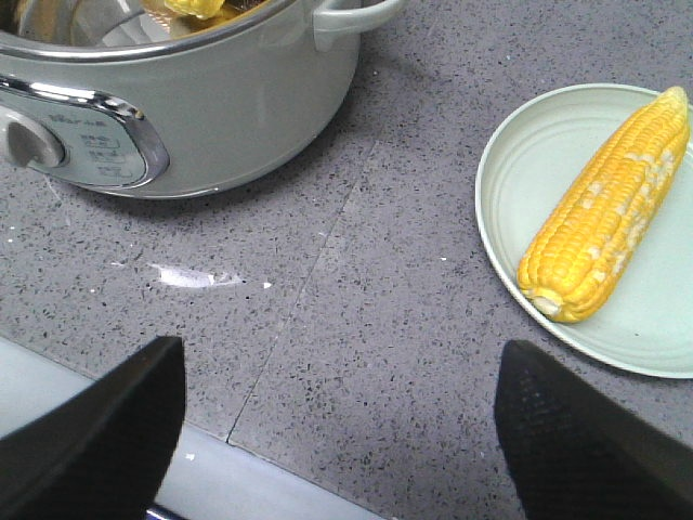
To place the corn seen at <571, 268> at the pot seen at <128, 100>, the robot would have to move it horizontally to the left in the image.
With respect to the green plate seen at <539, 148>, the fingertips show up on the left side of the frame.
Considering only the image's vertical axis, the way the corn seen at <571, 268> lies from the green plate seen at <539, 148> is down.
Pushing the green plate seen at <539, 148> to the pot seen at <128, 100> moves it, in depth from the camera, closer
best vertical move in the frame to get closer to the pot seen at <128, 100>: up
